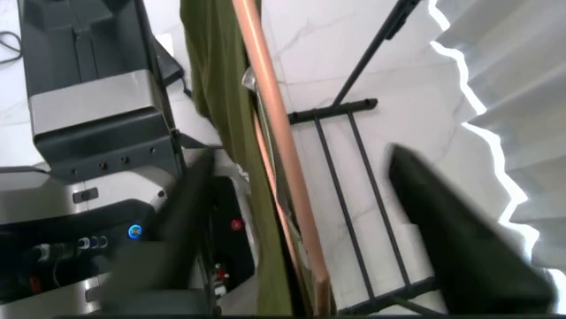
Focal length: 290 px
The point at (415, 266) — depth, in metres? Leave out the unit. 1.035
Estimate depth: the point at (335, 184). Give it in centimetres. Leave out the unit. 107.1
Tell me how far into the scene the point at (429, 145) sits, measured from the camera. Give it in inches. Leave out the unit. 46.3
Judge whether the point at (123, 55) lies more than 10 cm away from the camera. yes
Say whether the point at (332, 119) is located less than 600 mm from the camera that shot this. no
